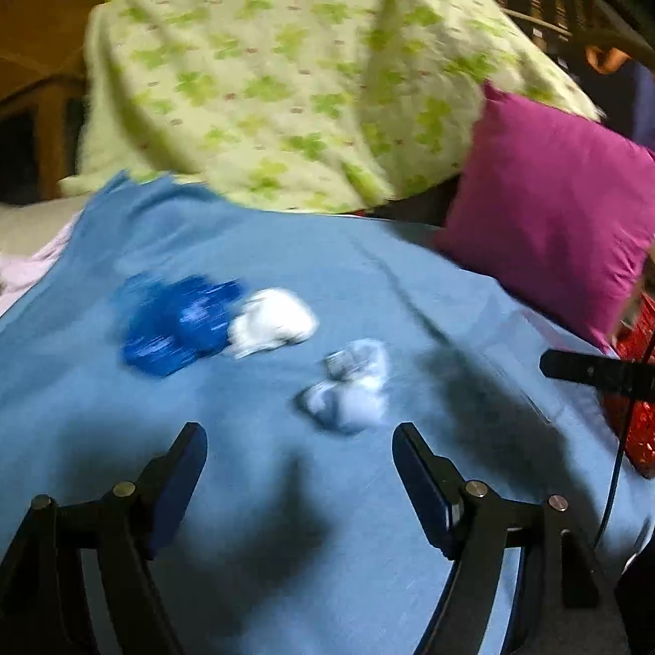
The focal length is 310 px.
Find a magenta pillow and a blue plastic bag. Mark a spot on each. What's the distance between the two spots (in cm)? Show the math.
Magenta pillow: pixel (542, 235), depth ≈ 32.5 cm
Blue plastic bag: pixel (176, 324), depth ≈ 21.5 cm
Offset in the image plane ≈ 47.2 cm
Depth offset = 32.5 - 21.5 = 11.0 cm
Total distance = sqrt(offset in the image plane^2 + depth offset^2) = sqrt(47.2^2 + 11.0^2) = 48.5 cm
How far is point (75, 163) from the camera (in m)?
0.631
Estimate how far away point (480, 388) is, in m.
0.226
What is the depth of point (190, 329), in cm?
22.1
